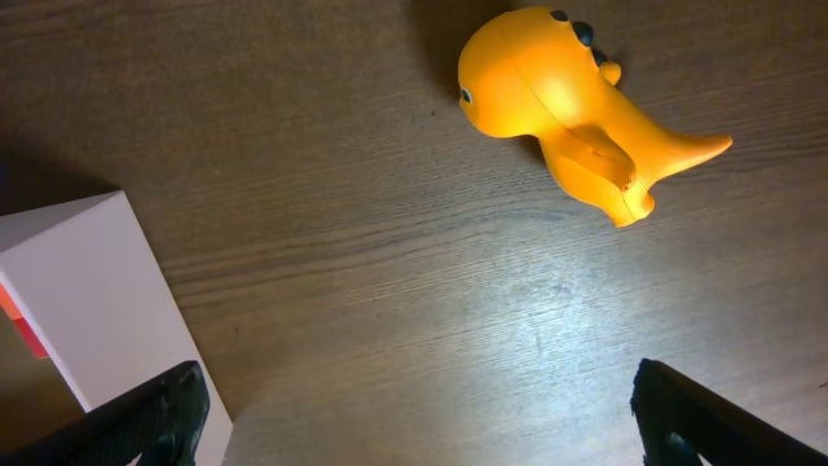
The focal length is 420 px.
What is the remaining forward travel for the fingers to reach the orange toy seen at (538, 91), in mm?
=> The orange toy seen at (538, 91): 139 mm.
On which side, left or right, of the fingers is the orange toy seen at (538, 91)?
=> Right, judging by the image.
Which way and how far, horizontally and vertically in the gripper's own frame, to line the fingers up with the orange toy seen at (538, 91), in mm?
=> Move the gripper 61 mm to the right and 49 mm up.
